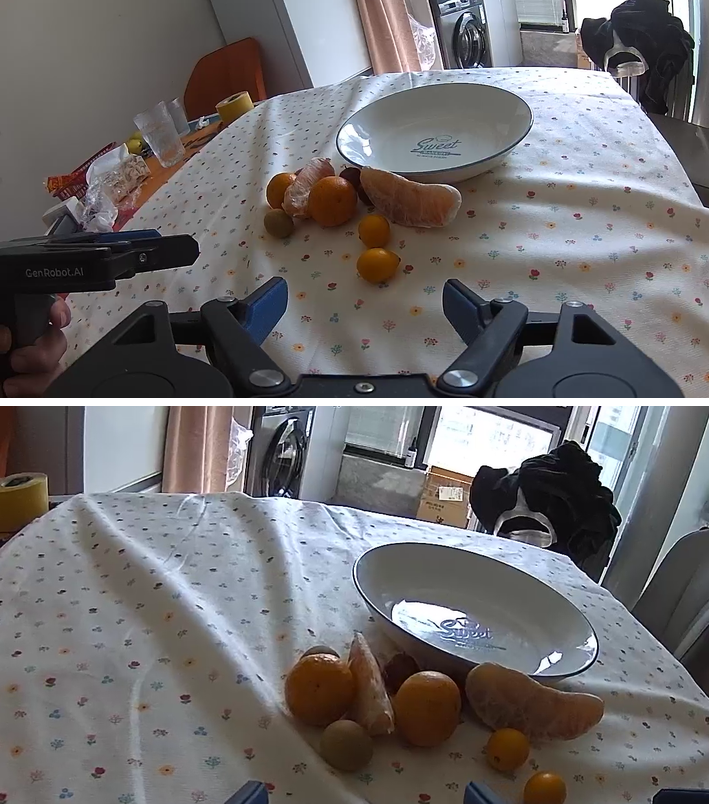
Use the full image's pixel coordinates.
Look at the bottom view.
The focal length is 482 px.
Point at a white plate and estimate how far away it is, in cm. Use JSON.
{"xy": [586, 626], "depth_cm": 37.6}
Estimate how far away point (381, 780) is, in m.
0.248
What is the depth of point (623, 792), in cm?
27.4
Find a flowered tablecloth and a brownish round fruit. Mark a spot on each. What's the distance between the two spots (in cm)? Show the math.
Flowered tablecloth: at (84, 665), depth ≈ 26.3 cm
Brownish round fruit: at (346, 744), depth ≈ 24.1 cm
Offset across the image ≈ 17.1 cm
Depth offset = 26.3 − 24.1 = 2.2 cm
Straight-line distance = √(offset across the image² + depth offset²) = √(17.1² + 2.2²) = 17.2 cm
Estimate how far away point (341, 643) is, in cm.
34.4
